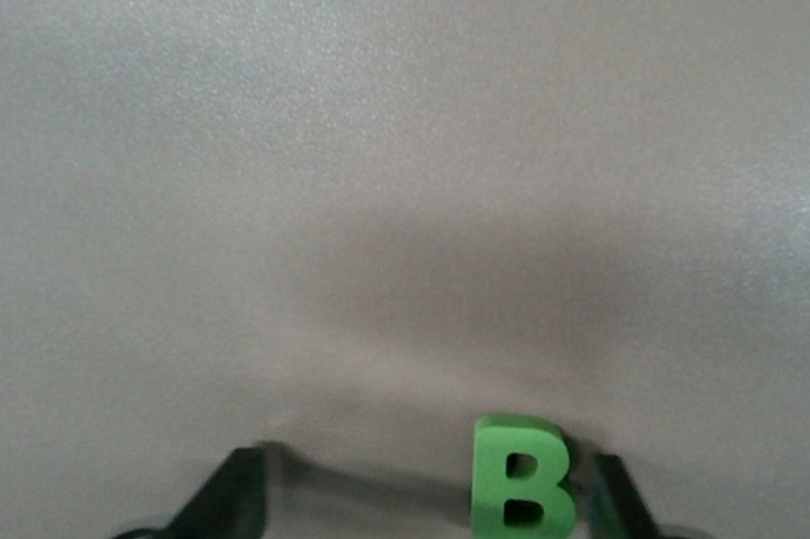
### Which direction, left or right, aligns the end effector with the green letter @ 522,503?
right

